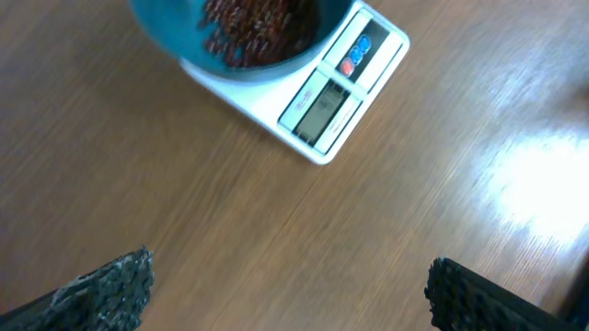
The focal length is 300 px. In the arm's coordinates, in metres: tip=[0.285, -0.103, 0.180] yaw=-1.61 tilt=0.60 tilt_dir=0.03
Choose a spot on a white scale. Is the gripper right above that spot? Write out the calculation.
White scale: at (309, 105)
Going straight down, the gripper lands at: (302, 229)
Error right in the picture ≈ 0.005 m
Error up in the picture ≈ 0.116 m
Picture right, in the arm's axes = (cos(yaw), sin(yaw)) = (cos(-1.61), sin(-1.61)) = (-0.039, -0.999)
Picture up, in the arm's axes = (-sin(yaw), cos(yaw)) = (0.999, -0.039)
Move = error right × picture right + error up × picture up = 0.005 × (-0.039, -0.999) + 0.116 × (0.999, -0.039) = (0.116, -0.010) m
Target = tip + move = (0.285, -0.103) + (0.116, -0.010) = (0.401, -0.113) m
Length of the move = √(0.116² + (-0.010)²) = 0.116 m
Lined up (within 0.02 m)? 0.116 ≥ 0.02, so no
